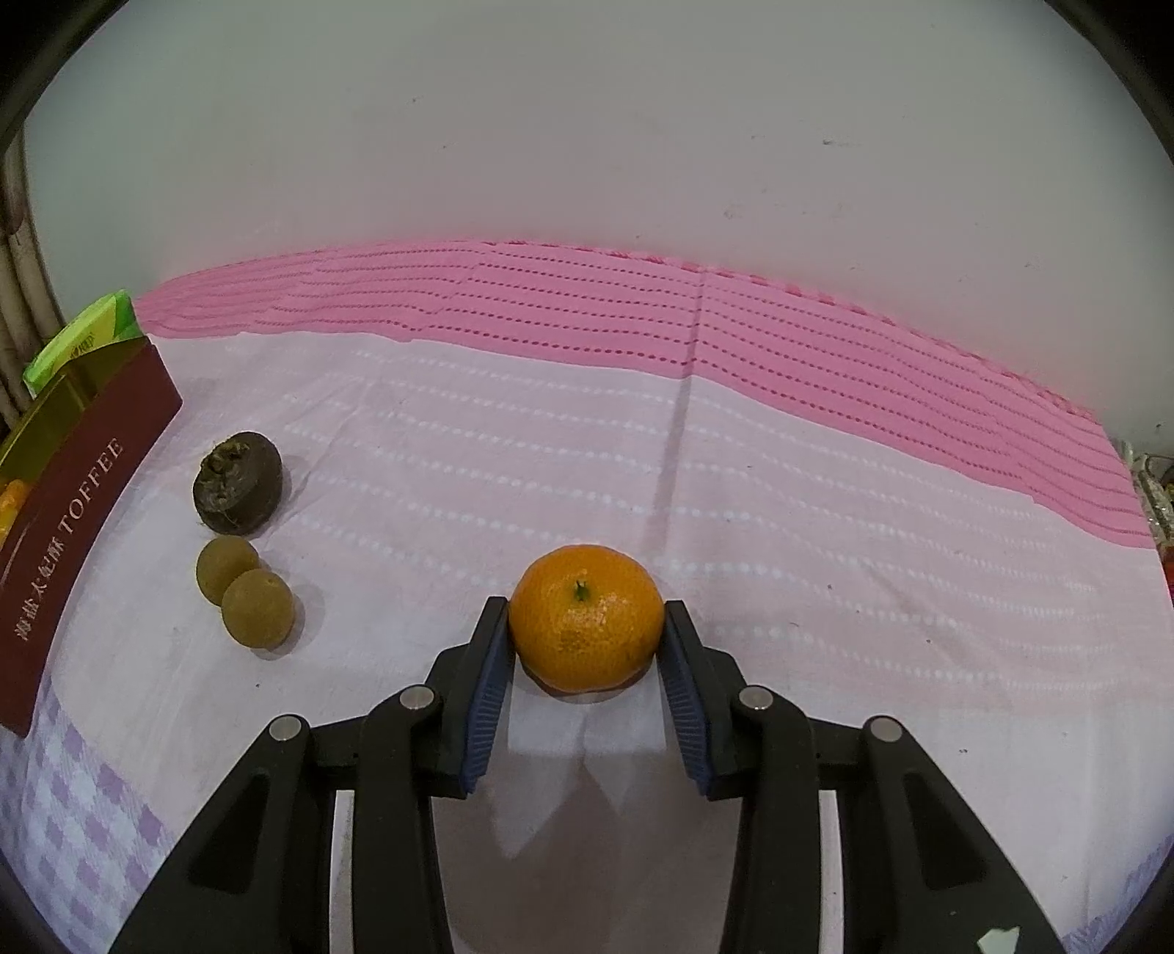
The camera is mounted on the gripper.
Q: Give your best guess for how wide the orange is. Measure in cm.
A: 3.8
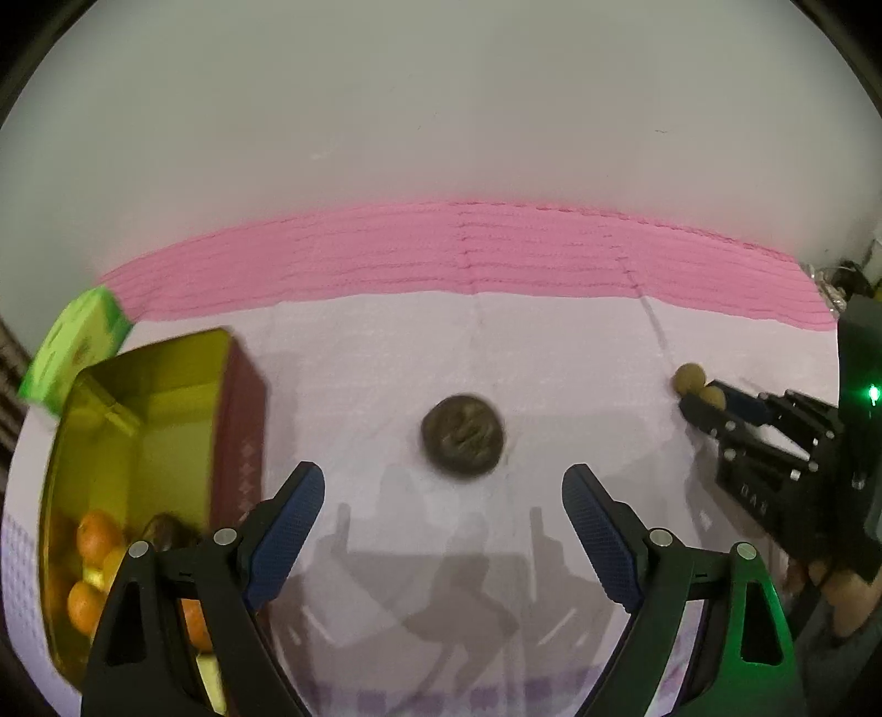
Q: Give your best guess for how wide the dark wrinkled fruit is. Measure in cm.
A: 4.1
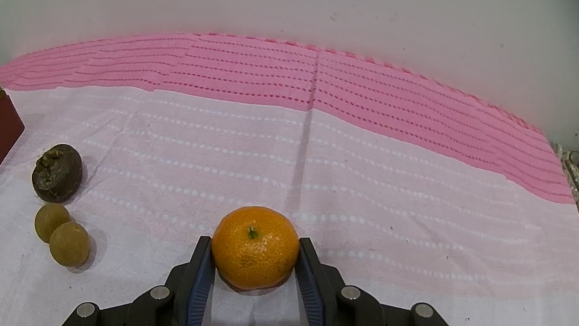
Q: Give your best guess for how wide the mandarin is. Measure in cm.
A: 3.8
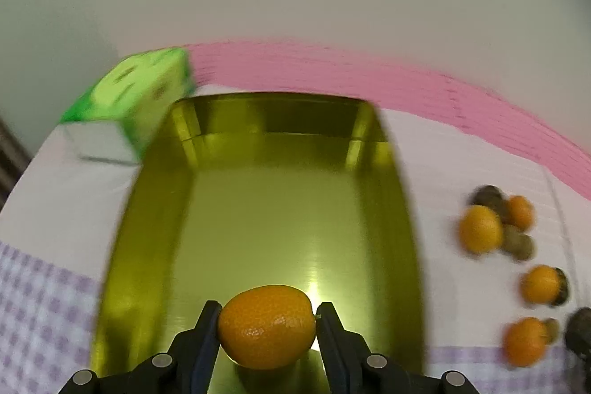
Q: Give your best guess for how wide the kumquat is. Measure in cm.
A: 3.8
